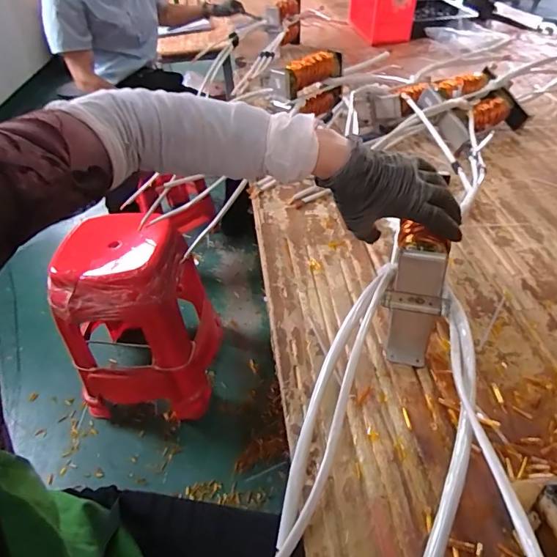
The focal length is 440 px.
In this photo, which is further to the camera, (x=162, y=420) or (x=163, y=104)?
(x=162, y=420)

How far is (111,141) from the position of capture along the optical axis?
15.01 inches

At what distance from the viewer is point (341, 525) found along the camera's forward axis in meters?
0.400

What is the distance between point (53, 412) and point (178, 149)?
1.212 meters

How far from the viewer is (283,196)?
2.766 feet

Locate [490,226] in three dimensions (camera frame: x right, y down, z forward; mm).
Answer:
(351, -85, 723)

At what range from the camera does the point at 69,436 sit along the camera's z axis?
1276mm

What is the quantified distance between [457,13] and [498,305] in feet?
4.740

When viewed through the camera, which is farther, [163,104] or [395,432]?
[395,432]

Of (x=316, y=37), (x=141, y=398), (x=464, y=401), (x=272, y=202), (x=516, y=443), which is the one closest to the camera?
(x=464, y=401)

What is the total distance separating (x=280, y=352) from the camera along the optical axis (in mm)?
561

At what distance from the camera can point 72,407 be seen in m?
1.356

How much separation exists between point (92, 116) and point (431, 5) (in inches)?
71.37

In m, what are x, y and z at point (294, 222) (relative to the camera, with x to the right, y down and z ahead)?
(0.028, -0.098, 0.768)

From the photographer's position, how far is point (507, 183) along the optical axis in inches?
32.25

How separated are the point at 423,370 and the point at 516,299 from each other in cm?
18.5

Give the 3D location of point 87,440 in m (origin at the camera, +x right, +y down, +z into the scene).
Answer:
(-0.546, 0.464, 1.251)

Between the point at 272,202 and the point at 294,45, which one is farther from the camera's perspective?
the point at 294,45

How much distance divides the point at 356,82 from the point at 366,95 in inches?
1.96

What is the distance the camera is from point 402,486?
42.5 centimetres

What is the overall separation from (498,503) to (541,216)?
20.28 inches

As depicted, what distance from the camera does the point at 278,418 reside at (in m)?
1.262

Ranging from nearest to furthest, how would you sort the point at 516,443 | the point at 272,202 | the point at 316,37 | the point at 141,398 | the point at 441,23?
the point at 516,443 < the point at 272,202 < the point at 141,398 < the point at 441,23 < the point at 316,37
